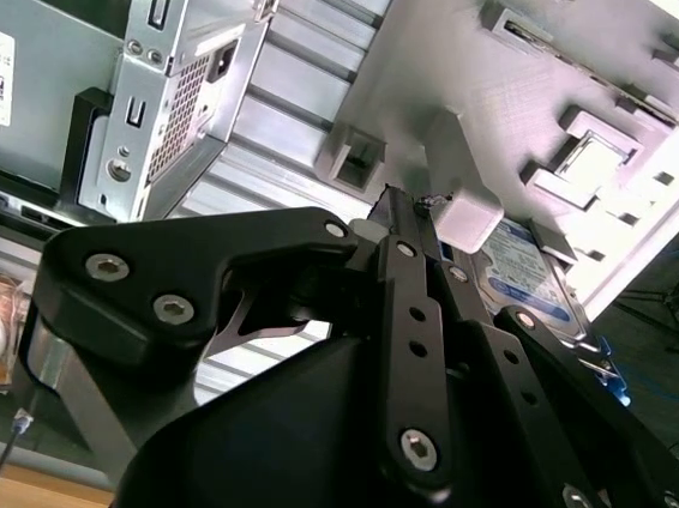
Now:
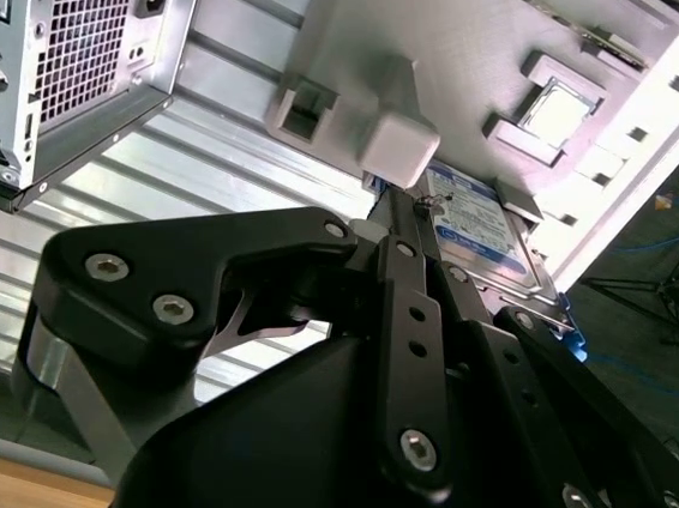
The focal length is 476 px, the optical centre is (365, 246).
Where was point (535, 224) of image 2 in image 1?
[570, 265]
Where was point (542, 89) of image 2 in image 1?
[579, 141]
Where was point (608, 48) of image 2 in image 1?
[643, 107]
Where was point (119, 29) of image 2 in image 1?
[195, 96]
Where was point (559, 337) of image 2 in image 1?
[604, 381]
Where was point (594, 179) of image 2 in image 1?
[622, 218]
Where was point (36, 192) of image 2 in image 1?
hidden
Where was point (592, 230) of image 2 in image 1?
[619, 265]
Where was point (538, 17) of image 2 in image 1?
[576, 76]
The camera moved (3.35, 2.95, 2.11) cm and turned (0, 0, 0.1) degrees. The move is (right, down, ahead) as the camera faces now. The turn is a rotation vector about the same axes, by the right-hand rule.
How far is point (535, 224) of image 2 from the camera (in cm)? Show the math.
Match in image 1: (570, 265)
Lens distortion: small
Without the rotation = (570, 265) rotated by (0, 0, -0.1) degrees = (570, 265)
Shift in y = 265 - 224 = 41 px
Pixels from centre = 265 - 246 = 19 px
Depth = (focal length * move down - pixels from centre * move ahead) / shift = (476 * 2.95 - 19 * 2.11) / 41 = (1404.2 - 40.09) / 41 = 1364.11 / 41 = 33.3 cm
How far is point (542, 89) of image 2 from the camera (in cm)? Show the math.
Match in image 1: (579, 141)
Lens distortion: small
Without the rotation = (579, 141) rotated by (0, 0, -0.1) degrees = (579, 141)
Shift in y = 141 - 89 = 52 px
Pixels from centre = 141 - 246 = -105 px
Depth = (focal length * move down - pixels from centre * move ahead) / shift = (476 * 2.95 - (-105) * 2.11) / 52 = (1404.2 - (-221.55)) / 52 = 1625.75 / 52 = 31.3 cm
